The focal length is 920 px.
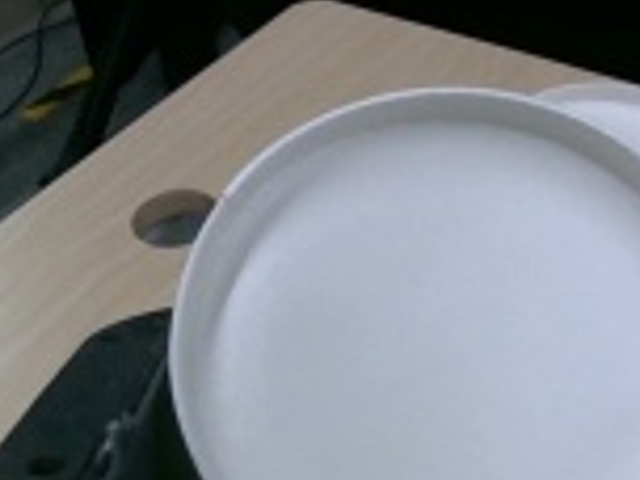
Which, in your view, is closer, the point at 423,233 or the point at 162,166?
the point at 423,233

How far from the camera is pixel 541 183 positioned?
3.60 inches

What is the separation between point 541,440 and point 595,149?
0.03 m

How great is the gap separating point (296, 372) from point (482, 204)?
2.5cm

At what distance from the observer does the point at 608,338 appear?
8.5cm

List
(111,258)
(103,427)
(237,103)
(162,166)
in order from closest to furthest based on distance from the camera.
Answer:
(103,427), (111,258), (162,166), (237,103)

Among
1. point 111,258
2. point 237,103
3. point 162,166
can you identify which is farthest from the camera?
point 237,103

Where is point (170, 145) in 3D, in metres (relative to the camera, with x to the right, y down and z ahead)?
(-0.090, -0.056, 0.565)

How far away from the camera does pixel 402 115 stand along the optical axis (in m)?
0.09

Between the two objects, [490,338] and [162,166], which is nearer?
[490,338]

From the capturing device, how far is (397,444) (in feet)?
0.26

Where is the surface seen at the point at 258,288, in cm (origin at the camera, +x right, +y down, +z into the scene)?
(-0.6, 0.5, 8.7)

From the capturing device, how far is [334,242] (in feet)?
0.29

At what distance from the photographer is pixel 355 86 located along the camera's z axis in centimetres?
60.3

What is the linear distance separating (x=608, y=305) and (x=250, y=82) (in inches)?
21.37

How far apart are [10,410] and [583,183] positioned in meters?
0.38

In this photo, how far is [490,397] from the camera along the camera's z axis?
8.2 cm

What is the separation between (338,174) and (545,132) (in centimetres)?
2.1

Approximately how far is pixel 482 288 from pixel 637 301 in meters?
0.01

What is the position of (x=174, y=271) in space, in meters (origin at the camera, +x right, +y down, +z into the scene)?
(-0.075, 0.017, 0.481)

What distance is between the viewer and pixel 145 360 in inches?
3.49

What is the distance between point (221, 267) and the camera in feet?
0.28
